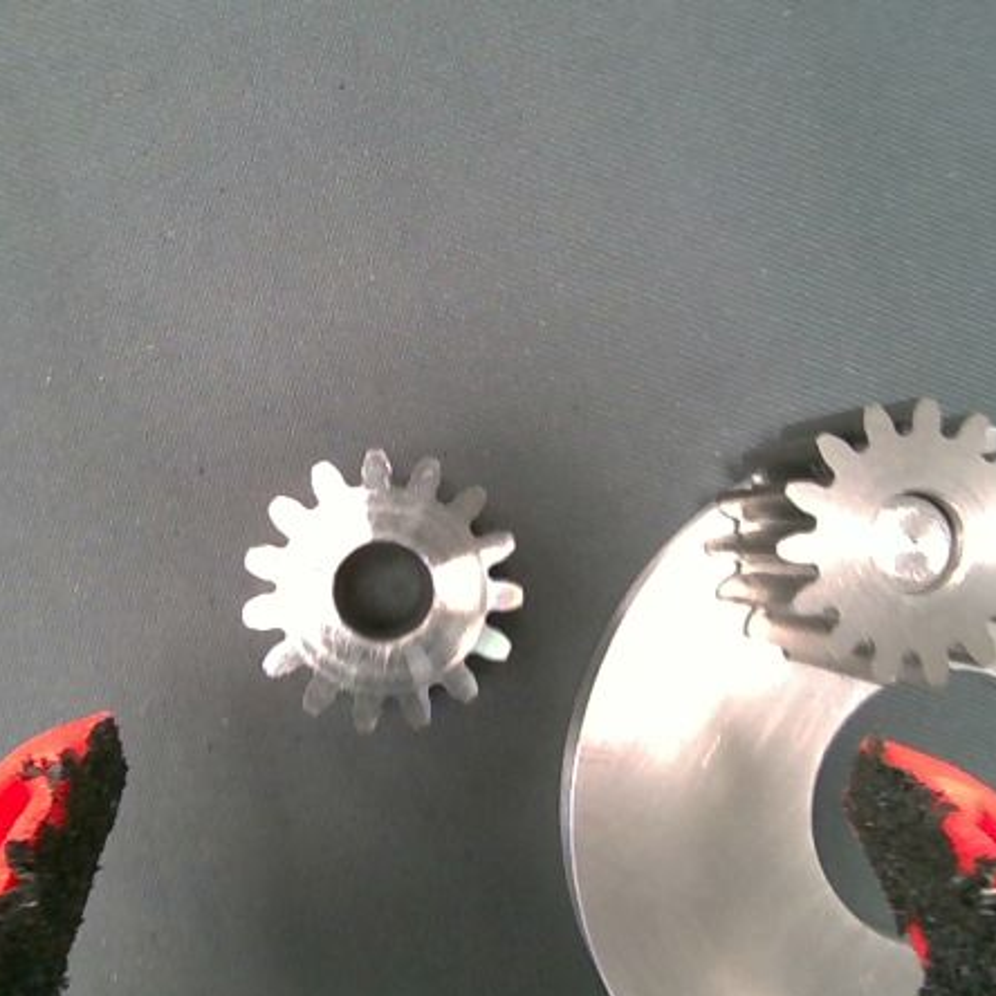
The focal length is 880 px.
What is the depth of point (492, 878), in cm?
15.8
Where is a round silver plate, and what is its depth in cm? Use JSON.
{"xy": [739, 965], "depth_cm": 15.4}
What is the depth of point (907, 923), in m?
0.087
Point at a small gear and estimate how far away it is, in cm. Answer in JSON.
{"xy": [371, 660], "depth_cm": 13.0}
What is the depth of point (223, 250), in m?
0.151
